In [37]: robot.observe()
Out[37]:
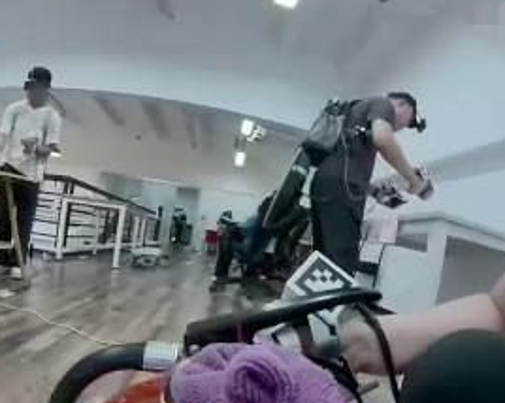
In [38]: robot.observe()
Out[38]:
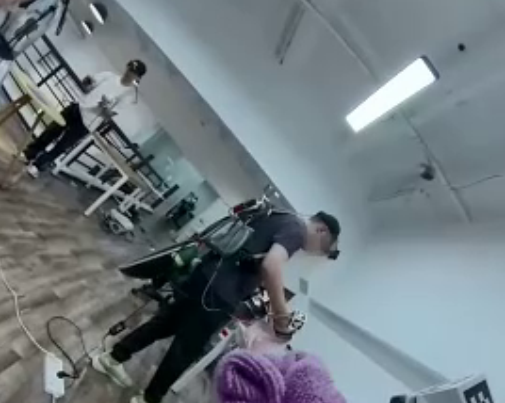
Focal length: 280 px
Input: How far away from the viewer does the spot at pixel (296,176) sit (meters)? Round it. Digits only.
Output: 3.9
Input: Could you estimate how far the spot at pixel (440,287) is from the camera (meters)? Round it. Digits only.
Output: 1.9
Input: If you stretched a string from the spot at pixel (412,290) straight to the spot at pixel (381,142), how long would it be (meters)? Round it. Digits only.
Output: 1.8
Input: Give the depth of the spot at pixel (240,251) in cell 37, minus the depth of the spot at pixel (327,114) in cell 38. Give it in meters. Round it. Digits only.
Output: -1.3
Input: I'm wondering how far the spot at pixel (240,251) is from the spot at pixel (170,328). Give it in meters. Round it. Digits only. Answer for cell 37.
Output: 1.3
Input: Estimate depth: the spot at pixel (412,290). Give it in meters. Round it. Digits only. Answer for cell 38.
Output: 2.2
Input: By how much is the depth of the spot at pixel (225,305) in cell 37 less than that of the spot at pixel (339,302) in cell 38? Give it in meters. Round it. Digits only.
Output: 0.8
